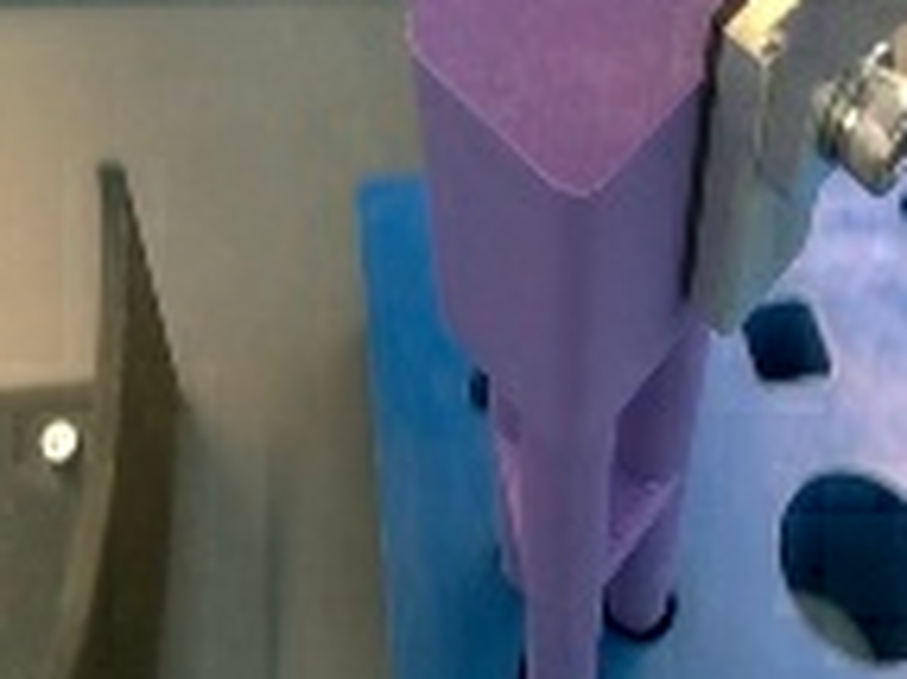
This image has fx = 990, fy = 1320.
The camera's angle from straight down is 39 degrees.
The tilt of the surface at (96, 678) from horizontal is 90 degrees.
